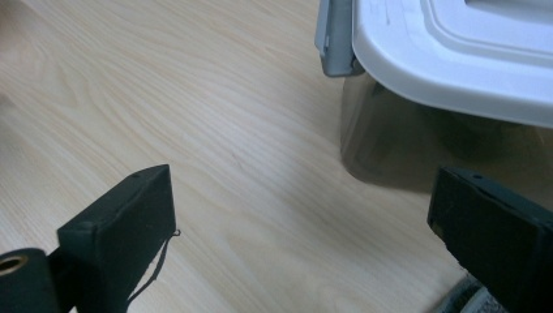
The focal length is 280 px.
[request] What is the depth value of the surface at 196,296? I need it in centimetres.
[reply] About 19.4 centimeters
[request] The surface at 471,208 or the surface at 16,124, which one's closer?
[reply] The surface at 471,208
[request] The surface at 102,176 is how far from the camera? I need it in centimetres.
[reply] About 23.6 centimeters
